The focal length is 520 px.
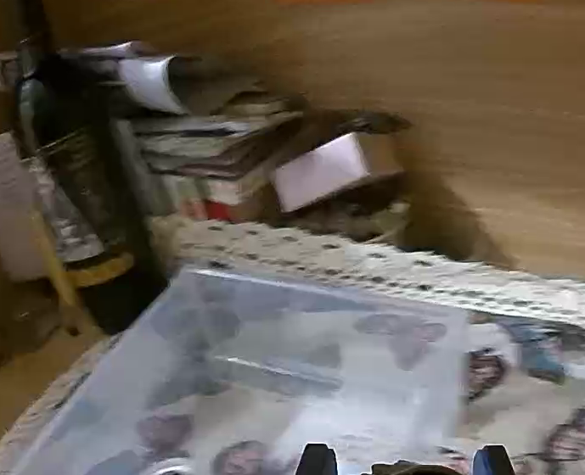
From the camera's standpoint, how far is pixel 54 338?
42.3 cm

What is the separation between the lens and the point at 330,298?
253 mm

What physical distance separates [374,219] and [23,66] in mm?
277

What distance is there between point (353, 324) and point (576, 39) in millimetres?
237

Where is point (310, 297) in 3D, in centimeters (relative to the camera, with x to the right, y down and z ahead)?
(0.9, 3.0, 25.9)

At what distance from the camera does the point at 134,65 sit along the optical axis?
34.4 centimetres

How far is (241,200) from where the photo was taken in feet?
1.243

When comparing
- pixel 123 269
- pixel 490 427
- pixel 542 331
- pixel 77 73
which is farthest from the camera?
pixel 123 269

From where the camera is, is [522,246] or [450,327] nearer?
[450,327]

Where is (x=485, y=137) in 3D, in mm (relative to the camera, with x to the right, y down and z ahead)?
(137, -77, 364)

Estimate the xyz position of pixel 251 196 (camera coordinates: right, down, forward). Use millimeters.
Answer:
(-30, -30, 383)

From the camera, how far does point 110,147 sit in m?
0.364

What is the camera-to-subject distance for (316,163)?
36.8cm

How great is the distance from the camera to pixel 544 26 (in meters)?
0.302

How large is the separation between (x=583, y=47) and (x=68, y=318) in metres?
0.458

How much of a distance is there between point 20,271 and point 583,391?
492mm

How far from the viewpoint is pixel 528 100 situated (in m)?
0.333

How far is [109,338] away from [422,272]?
24.6 centimetres

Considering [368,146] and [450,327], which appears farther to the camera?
[368,146]

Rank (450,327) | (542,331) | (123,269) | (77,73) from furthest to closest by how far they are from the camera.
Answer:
1. (123,269)
2. (77,73)
3. (542,331)
4. (450,327)

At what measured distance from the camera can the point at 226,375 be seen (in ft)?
1.032

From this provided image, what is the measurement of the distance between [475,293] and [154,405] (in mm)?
213

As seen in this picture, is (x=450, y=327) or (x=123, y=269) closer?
(x=450, y=327)
